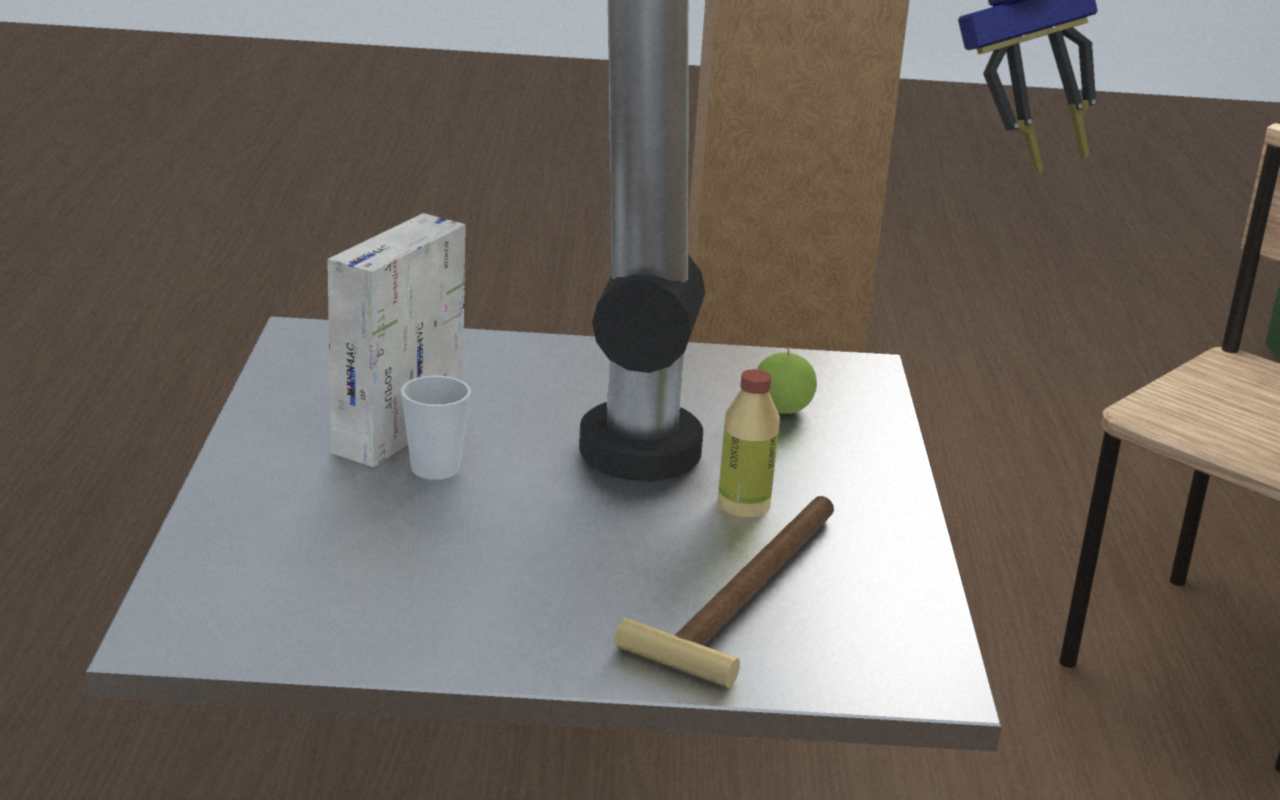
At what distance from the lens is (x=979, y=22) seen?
5.371 ft

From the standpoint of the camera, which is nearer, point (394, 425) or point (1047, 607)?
point (394, 425)

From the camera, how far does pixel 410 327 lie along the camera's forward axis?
183.1 cm

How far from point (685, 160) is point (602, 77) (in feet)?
13.962

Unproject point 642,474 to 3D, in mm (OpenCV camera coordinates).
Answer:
(3, 77, 1840)

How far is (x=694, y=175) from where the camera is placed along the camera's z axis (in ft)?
10.077

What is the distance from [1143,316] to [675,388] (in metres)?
2.750

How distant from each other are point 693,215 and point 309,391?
114.8 cm

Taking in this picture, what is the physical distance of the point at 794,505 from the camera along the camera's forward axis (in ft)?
5.971

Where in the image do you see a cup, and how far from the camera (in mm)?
[435,424], 1787 mm

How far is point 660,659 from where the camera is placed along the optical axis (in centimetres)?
153.9

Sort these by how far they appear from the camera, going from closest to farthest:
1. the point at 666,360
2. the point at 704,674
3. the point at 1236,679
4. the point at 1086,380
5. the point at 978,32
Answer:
1. the point at 704,674
2. the point at 978,32
3. the point at 666,360
4. the point at 1236,679
5. the point at 1086,380

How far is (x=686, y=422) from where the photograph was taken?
1.897 m

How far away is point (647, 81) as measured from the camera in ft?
5.540

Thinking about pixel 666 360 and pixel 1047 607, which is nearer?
pixel 666 360

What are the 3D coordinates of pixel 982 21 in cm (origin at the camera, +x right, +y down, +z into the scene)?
(31.6, -34.9, 163.8)

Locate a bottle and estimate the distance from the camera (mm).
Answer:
(749,448), 1758 mm

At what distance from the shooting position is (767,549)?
1.687m

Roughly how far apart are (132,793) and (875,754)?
3.573 ft
